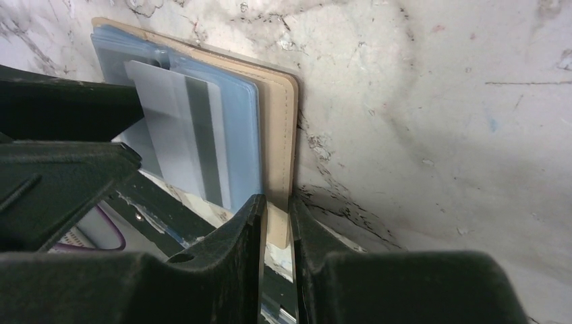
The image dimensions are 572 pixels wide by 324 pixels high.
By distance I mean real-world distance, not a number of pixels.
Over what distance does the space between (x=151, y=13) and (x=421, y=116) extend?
0.14m

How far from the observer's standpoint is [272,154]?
0.14 metres

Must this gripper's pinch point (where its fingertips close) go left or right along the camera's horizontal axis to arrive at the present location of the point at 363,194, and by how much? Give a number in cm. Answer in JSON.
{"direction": "right", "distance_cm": 3.7}

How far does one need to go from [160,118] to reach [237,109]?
6.0 cm

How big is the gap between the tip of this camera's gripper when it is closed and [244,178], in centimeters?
2.2

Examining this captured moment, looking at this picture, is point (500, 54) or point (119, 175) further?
point (119, 175)

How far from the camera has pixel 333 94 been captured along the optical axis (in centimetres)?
10.7

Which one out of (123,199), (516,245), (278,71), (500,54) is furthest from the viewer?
(123,199)

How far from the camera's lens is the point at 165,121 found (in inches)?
6.53

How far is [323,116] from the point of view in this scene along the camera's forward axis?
11.5 centimetres

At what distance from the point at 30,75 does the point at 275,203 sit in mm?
144

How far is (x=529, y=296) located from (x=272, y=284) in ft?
0.52

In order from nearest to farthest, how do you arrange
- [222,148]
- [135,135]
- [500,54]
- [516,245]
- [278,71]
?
[500,54]
[516,245]
[278,71]
[222,148]
[135,135]

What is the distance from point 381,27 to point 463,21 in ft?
0.07

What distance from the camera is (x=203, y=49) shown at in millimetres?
139

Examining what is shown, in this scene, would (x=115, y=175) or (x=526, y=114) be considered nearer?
(x=526, y=114)

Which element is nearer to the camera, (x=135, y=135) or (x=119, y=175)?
(x=119, y=175)

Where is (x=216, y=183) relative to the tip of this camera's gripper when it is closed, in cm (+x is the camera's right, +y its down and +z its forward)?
(-3.7, -0.7, 2.5)

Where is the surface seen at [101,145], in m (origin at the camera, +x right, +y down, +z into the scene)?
(-0.075, -0.007, 0.117)

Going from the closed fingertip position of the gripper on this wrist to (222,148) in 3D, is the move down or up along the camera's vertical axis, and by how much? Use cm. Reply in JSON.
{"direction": "up", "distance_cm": 2.7}

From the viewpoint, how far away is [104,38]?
17.2cm

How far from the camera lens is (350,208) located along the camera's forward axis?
0.13 metres

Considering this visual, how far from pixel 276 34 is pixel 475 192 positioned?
0.288 feet

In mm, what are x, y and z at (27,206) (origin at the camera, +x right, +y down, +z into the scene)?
(-107, 18, 118)

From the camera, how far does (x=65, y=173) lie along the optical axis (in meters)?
0.11

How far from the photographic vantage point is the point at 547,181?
79 millimetres

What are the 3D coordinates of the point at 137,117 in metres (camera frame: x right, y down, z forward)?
(-0.086, -0.027, 0.168)
